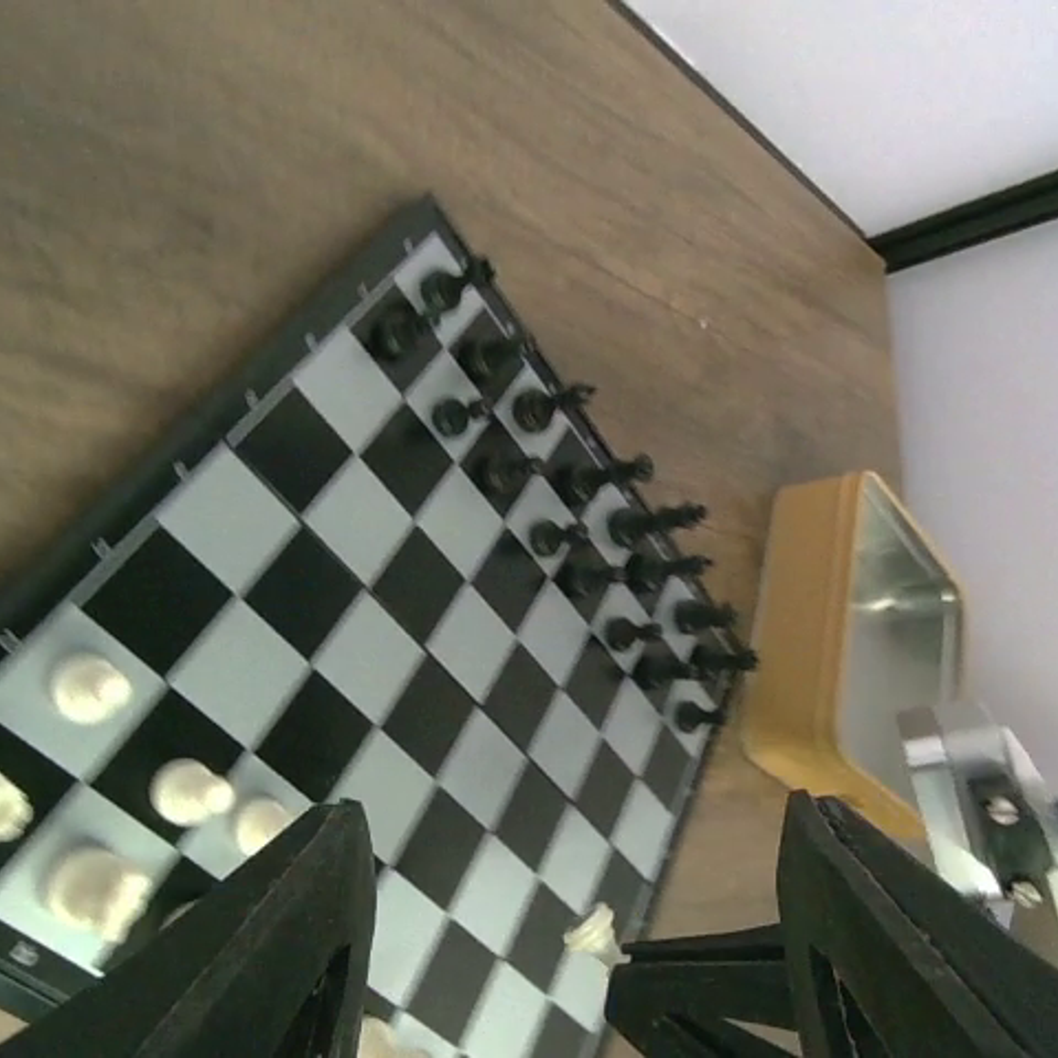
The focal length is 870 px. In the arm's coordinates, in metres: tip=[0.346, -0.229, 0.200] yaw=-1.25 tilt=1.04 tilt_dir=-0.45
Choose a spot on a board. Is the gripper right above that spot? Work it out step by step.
Board: at (331, 618)
Spot straight below the gripper: (29, 795)
Error right in the picture ≈ 0.080 m
Error up in the picture ≈ 0.051 m
Picture right, in the arm's axes = (cos(yaw), sin(yaw)) = (cos(-1.25), sin(-1.25)) = (0.315, -0.949)
Picture up, in the arm's axes = (-sin(yaw), cos(yaw)) = (0.949, 0.315)
Move = error right × picture right + error up × picture up = 0.080 × (0.315, -0.949) + 0.051 × (0.949, 0.315) = (0.074, -0.060) m
Target = tip + move = (0.346, -0.229) + (0.074, -0.060) = (0.420, -0.289) m
Length of the move = √(0.074² + (-0.060)²) = 0.095 m
Lined up (within 0.02 m)? 0.095 ≥ 0.02, so no
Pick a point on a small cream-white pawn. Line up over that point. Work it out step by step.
Small cream-white pawn: at (95, 891)
Spot straight below the gripper: (29, 795)
Error right in the picture ≈ 0.011 m
Error up in the picture ≈ -0.021 m
Picture right, in the arm's axes = (cos(yaw), sin(yaw)) = (cos(-1.25), sin(-1.25)) = (0.315, -0.949)
Picture up, in the arm's axes = (-sin(yaw), cos(yaw)) = (0.949, 0.315)
Move = error right × picture right + error up × picture up = 0.011 × (0.315, -0.949) + (-0.021) × (0.949, 0.315) = (-0.016, -0.017) m
Target = tip + move = (0.346, -0.229) + (-0.016, -0.017) = (0.330, -0.246) m
Length of the move = √((-0.016)² + (-0.017)²) = 0.023 m
Lined up to begin with (within 0.02 m)? 0.023 ≥ 0.02, so no
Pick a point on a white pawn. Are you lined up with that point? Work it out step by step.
White pawn: at (91, 688)
Spot straight below the gripper: (29, 795)
Error right in the picture ≈ 0.009 m
Error up in the picture ≈ 0.026 m
Picture right, in the arm's axes = (cos(yaw), sin(yaw)) = (cos(-1.25), sin(-1.25)) = (0.315, -0.949)
Picture up, in the arm's axes = (-sin(yaw), cos(yaw)) = (0.949, 0.315)
Move = error right × picture right + error up × picture up = 0.009 × (0.315, -0.949) + 0.026 × (0.949, 0.315) = (0.028, 0.000) m
Target = tip + move = (0.346, -0.229) + (0.028, 0.000) = (0.374, -0.229) m
Length of the move = √(0.028² + 0.000²) = 0.028 m
Lined up (within 0.02 m)? 0.028 ≥ 0.02, so no
